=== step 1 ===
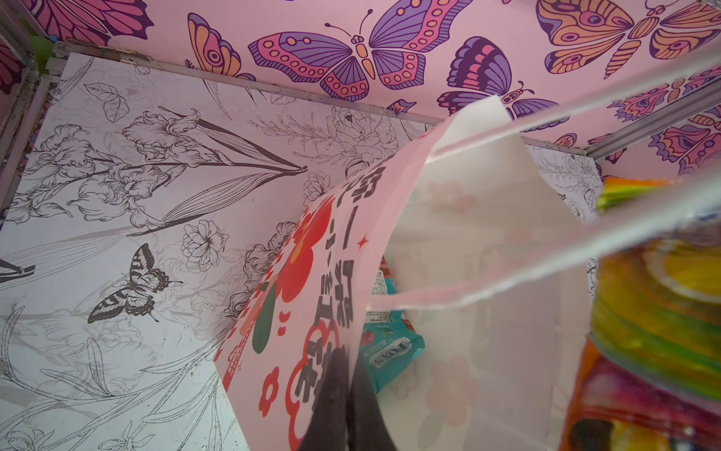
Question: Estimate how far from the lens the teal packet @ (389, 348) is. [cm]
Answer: 23.6

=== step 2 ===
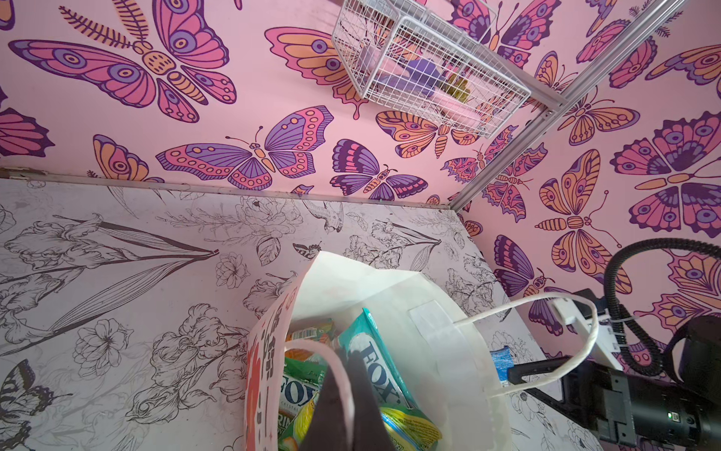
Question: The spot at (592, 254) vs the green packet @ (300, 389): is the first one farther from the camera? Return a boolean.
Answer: true

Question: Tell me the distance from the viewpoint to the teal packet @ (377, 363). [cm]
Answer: 27.2

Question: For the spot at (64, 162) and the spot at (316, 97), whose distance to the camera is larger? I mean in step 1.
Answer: spot at (316, 97)

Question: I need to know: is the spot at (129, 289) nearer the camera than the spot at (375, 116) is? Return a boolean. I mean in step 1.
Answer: true

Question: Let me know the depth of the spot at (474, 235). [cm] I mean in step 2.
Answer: 91.3

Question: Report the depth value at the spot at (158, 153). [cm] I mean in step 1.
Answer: 35.1

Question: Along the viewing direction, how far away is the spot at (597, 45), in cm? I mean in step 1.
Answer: 43.5

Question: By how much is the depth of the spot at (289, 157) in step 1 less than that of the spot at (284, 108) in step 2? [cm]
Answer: 6.6

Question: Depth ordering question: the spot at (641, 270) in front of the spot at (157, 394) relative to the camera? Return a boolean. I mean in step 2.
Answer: false

